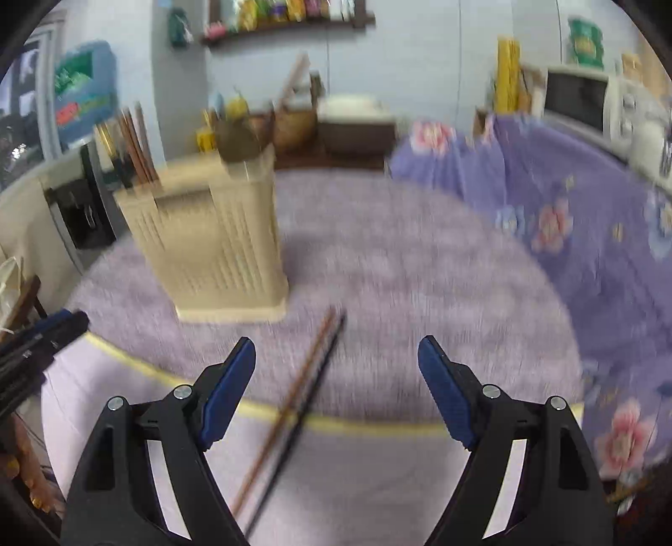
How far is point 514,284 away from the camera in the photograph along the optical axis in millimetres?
282

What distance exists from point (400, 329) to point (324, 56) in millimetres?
1152

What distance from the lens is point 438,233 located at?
377 millimetres

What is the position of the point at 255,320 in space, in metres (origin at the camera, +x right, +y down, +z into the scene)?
(-0.085, 0.052, 0.260)

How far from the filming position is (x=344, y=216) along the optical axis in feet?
1.385

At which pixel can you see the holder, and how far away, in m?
[219, 243], 0.196 m

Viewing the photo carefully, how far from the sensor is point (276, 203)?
0.468 metres

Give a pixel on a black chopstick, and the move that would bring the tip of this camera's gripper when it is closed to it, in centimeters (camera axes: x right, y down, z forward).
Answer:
[305, 405], offset (-2.6, 7.3, 6.0)

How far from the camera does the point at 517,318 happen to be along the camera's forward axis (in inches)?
9.45

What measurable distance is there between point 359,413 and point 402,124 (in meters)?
0.910

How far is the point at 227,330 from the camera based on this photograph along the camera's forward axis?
0.817 feet

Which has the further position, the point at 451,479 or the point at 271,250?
the point at 271,250

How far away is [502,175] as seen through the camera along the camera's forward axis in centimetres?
70.7

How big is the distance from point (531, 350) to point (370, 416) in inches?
7.22

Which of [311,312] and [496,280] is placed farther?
[496,280]

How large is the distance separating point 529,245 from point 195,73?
145.4 centimetres

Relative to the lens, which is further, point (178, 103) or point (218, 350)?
point (178, 103)

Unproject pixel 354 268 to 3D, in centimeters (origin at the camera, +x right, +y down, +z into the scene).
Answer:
(2.2, -0.3, 32.1)

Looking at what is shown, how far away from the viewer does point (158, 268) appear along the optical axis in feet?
0.680
